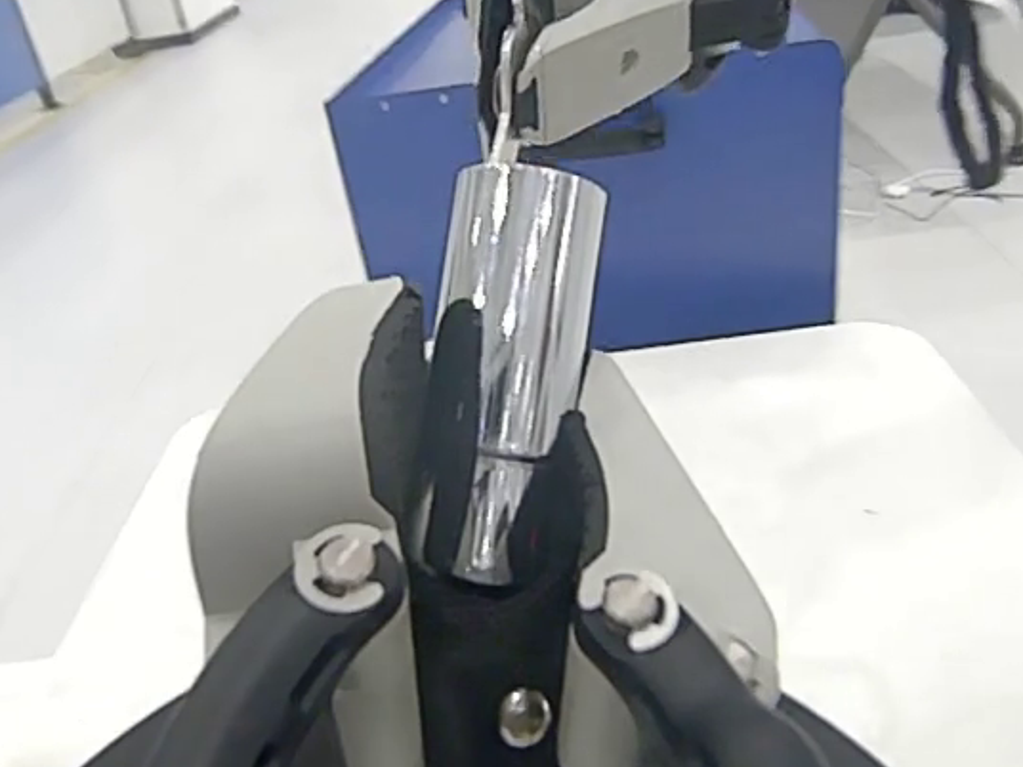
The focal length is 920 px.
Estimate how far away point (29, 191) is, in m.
3.79
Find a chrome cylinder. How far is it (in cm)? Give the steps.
Position in the image: (514, 359)
Endpoints: (480, 581), (534, 164)
Span in pixels = sqrt((534 - 480)**2 + (581 - 164)**2) = 420 px
True span ~ 5.5 cm
Depth = focal length * true span / span in pixels = 920 * 5.5 / 420 = 12.0 cm
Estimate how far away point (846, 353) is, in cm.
69.5
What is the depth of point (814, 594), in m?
0.49
